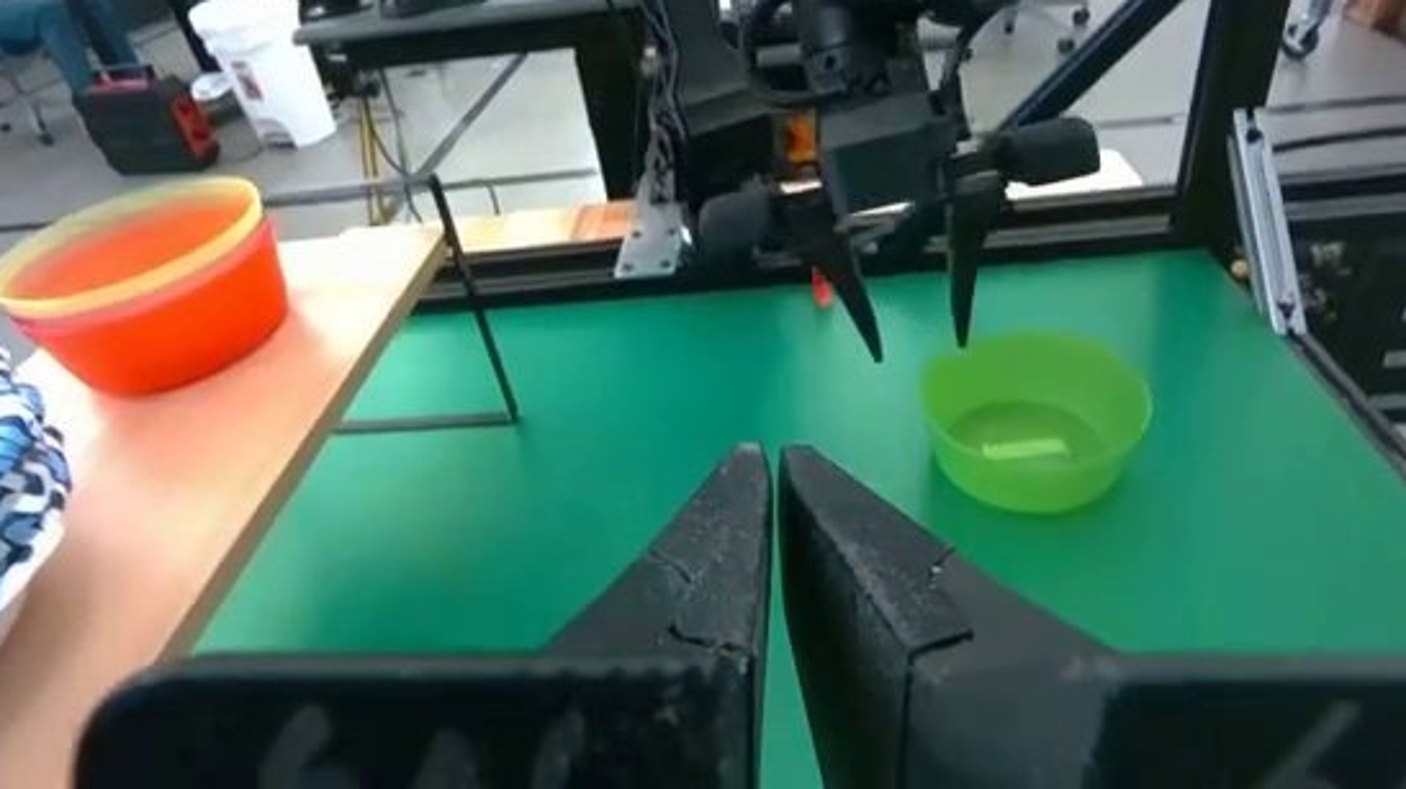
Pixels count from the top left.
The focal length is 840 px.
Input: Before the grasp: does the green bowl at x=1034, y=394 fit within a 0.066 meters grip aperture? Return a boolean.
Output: False
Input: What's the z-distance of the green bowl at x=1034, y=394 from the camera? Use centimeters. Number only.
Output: 50.1
